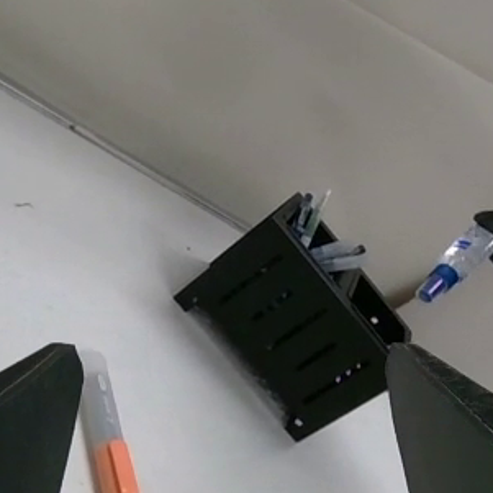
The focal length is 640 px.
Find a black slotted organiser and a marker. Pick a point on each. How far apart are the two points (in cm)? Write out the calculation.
Black slotted organiser: pixel (312, 333), depth: about 58.3 cm
Marker: pixel (112, 461), depth: about 41.5 cm
Offset across the image: about 16.0 cm
Depth offset = 58.3 - 41.5 = 16.8 cm
Distance = sqrt(offset across the image^2 + depth offset^2) = sqrt(16.0^2 + 16.8^2) = 23.2 cm
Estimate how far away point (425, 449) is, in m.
0.119
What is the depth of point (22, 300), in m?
0.455
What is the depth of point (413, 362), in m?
0.129
